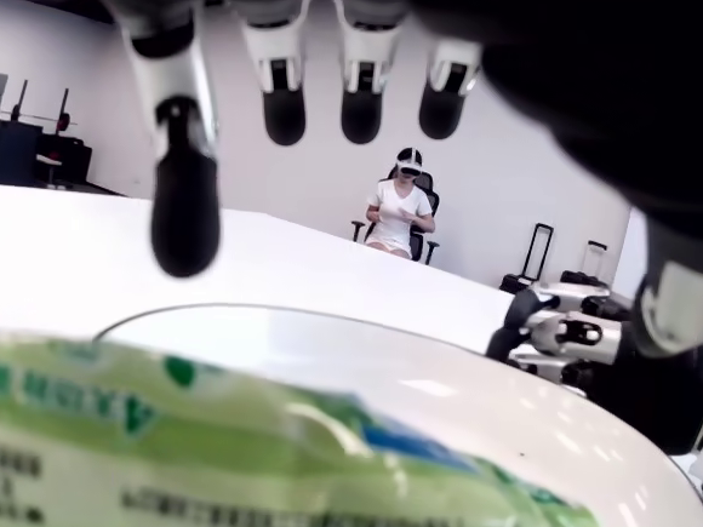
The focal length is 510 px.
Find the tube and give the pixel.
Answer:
[247, 487]

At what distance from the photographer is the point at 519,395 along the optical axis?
17.7 cm

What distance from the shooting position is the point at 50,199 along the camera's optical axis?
21.47 inches

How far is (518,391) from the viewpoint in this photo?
179 millimetres

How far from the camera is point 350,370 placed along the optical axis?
0.617 feet

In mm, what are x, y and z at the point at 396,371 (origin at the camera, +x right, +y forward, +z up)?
(17, 192, -41)

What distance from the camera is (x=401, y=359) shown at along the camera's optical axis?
0.639 ft

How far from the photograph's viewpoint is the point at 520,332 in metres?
0.231

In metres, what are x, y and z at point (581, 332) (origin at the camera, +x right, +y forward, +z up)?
(0.098, 0.197, -0.029)

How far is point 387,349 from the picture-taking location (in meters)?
0.196

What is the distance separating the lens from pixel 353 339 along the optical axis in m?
0.195

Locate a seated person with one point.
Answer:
(400, 215)

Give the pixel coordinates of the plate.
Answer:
[538, 439]
